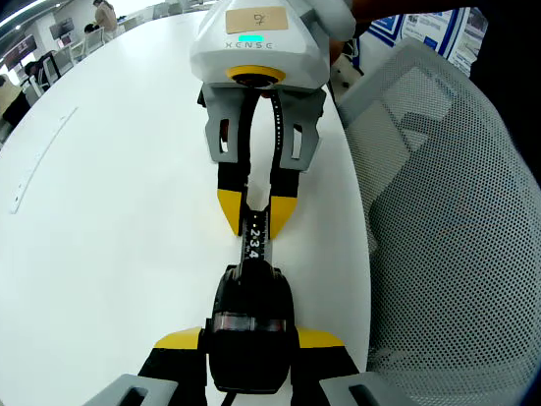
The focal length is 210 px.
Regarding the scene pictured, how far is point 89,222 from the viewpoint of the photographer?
0.18 meters

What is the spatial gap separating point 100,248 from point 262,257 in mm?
184

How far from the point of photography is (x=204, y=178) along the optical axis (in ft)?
0.74

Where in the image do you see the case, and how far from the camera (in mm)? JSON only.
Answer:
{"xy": [248, 324], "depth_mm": 85}

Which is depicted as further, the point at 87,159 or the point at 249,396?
the point at 87,159

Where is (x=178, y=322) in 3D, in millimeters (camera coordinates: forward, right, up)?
(150, -82, -105)

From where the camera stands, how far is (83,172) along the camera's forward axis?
22.2cm

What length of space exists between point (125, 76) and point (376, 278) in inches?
27.59

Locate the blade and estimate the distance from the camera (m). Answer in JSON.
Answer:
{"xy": [252, 238], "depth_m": 0.184}

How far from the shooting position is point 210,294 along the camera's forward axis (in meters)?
0.17

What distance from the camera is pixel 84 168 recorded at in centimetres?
22.6

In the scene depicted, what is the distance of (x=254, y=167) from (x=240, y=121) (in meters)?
0.09

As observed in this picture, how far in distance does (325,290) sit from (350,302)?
0.03 m

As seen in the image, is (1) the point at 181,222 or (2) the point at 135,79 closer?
(1) the point at 181,222

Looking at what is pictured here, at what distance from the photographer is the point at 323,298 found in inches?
6.86

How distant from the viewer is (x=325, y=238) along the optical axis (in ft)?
0.67

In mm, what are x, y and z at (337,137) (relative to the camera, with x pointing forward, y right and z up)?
(283, 97, 98)

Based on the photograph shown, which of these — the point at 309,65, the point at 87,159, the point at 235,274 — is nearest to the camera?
the point at 309,65

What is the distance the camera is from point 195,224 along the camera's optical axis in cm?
19.8
